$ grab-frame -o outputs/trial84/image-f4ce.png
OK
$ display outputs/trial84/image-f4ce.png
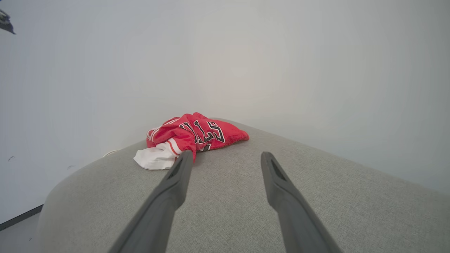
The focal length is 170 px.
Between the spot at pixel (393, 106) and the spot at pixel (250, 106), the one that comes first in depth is the spot at pixel (393, 106).
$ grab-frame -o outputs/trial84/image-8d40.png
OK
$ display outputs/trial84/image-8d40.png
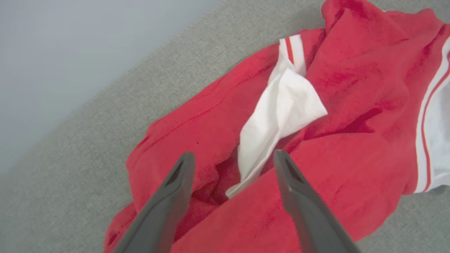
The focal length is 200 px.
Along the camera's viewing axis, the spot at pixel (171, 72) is 0.226m out.
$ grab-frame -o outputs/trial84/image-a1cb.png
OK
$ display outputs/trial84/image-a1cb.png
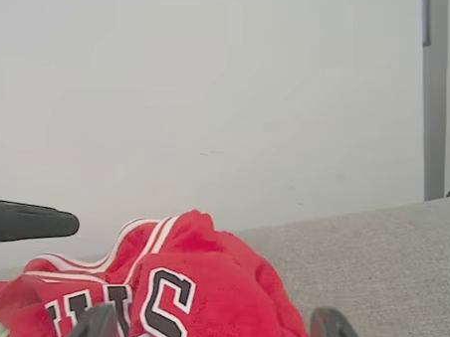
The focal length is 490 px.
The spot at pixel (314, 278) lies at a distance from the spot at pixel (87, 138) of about 0.400m.
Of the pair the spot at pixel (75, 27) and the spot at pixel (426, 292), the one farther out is the spot at pixel (75, 27).
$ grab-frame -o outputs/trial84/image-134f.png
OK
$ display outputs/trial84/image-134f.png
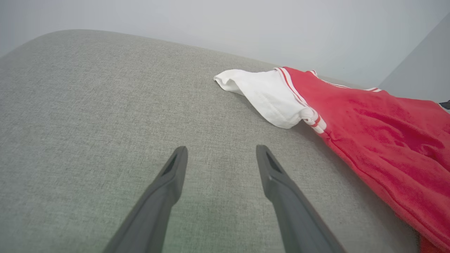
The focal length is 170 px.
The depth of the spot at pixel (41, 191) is 0.128m.
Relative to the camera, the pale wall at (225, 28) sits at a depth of 0.484m.
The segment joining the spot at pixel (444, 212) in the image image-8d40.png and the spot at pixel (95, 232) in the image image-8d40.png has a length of 0.337m.
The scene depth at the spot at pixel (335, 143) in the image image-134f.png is 0.180m.
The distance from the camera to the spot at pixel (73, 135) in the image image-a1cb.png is 0.631m.
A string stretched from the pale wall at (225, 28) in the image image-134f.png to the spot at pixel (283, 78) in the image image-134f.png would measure 0.314m.
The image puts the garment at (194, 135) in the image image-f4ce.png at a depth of 0.367m.
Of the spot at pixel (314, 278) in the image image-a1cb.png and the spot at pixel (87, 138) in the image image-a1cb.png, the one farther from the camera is the spot at pixel (87, 138) in the image image-a1cb.png.
